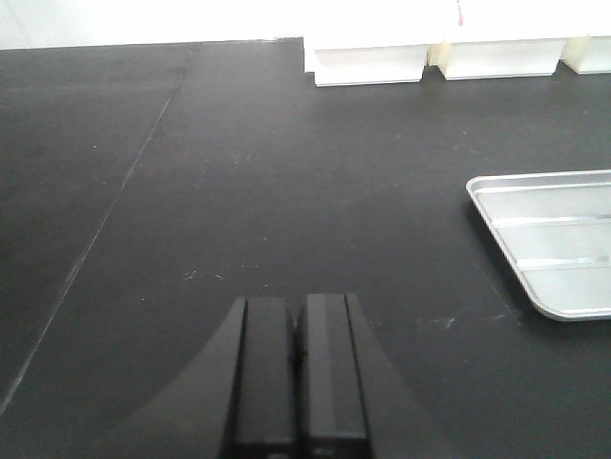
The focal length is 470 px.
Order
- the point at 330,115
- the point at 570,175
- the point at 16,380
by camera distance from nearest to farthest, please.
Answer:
the point at 16,380, the point at 570,175, the point at 330,115

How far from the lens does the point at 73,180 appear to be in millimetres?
428

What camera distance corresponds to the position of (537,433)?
226 mm

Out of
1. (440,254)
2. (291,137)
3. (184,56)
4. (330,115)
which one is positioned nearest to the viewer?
(440,254)

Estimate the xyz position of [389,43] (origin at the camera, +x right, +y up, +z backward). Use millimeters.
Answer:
(104, 184, -526)

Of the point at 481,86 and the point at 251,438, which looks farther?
the point at 481,86

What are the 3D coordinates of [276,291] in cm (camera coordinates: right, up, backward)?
(-1.3, -5.3, -30.8)

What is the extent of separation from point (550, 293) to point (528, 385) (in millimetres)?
70

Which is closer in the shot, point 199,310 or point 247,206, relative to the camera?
point 199,310

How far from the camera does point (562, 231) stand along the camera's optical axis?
1.095ft

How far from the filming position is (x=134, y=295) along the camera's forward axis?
30.9 centimetres

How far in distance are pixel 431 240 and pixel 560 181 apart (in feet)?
0.416

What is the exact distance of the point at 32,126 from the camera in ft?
1.711

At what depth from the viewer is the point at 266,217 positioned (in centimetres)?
37.1

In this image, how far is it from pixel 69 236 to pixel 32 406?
14.4 cm

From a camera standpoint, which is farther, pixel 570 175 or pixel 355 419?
pixel 570 175

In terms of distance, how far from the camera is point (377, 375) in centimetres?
8.4

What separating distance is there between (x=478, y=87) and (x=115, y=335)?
46.8 cm

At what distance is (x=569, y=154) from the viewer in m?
0.423

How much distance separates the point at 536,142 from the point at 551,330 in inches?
8.93

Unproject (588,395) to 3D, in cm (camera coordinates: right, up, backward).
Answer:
(14.7, -9.3, -24.0)

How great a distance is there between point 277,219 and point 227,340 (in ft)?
0.899

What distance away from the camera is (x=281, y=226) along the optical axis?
1.186 feet
